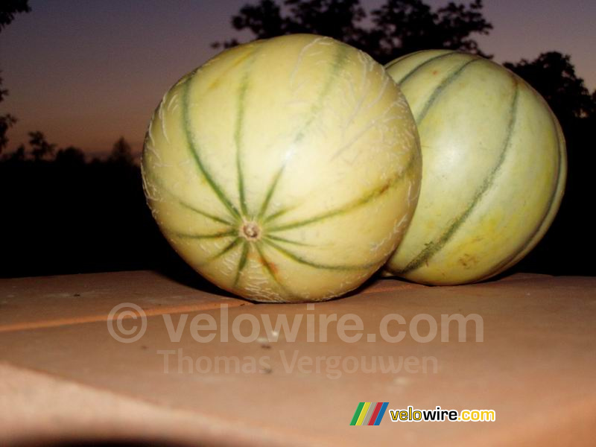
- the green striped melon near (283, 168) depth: 474 mm
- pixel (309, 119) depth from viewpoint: 482 mm
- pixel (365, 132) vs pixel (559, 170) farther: Pixel (559, 170)
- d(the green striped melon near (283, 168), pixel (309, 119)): 29 mm
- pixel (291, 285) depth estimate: 507 mm
